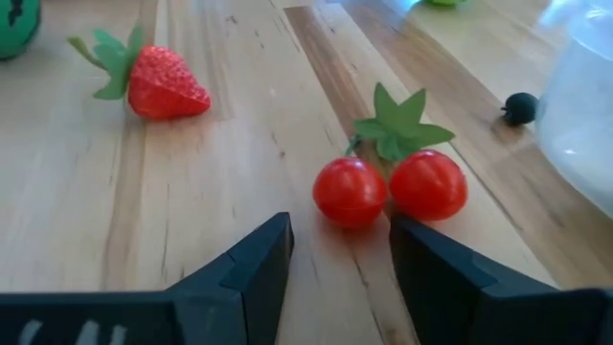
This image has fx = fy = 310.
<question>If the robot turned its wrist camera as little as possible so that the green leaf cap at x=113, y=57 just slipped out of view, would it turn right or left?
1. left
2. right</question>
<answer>2. right</answer>
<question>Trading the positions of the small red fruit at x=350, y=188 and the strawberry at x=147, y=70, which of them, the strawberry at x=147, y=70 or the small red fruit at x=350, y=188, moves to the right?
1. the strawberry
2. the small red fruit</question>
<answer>1. the strawberry</answer>
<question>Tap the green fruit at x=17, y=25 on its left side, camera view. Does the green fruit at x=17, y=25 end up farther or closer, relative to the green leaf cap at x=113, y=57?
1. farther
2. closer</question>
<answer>2. closer</answer>
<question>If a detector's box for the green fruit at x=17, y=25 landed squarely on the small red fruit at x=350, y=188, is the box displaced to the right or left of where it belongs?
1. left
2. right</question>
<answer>2. right</answer>
